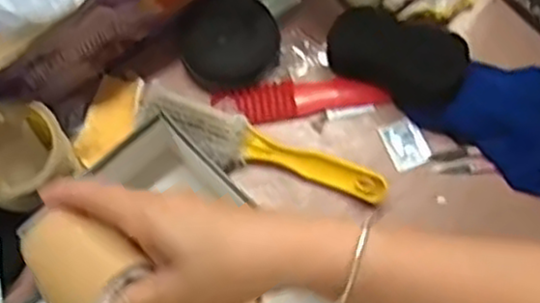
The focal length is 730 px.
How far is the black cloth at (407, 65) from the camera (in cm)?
67.0
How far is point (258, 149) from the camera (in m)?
0.635
